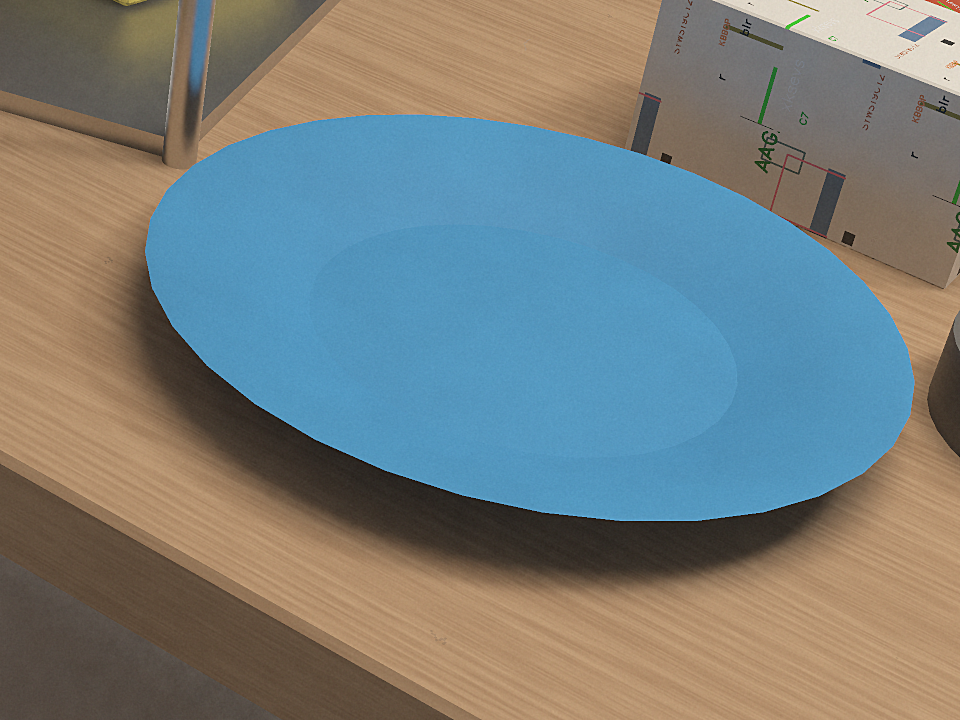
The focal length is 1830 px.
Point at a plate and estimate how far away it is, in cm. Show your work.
Location: (529, 317)
Opposite edges: (148, 236), (911, 399)
Size in pixels = sqrt((911 - 148)^2 + (399 - 236)^2) = 780 px
Actual size ≈ 21.0 cm
Distance = focal length * actual size / size in pixels = 1830 * 21.0 / 780 = 49.3 cm
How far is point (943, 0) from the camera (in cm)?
82.7
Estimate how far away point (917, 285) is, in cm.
59.8
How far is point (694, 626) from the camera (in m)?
0.424
